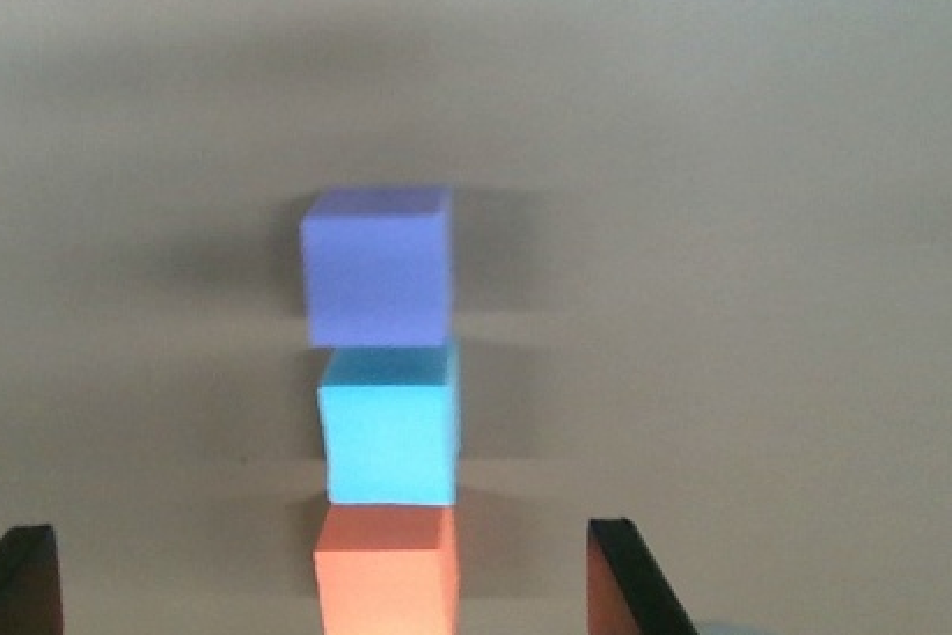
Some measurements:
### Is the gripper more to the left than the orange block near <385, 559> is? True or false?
true

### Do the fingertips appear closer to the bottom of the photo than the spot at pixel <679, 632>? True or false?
false

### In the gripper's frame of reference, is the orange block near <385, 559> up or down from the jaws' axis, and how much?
down by 0.136 m

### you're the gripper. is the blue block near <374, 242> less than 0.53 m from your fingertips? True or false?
true

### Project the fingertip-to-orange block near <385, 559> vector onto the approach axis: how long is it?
0.246 m

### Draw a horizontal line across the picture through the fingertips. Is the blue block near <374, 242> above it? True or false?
true

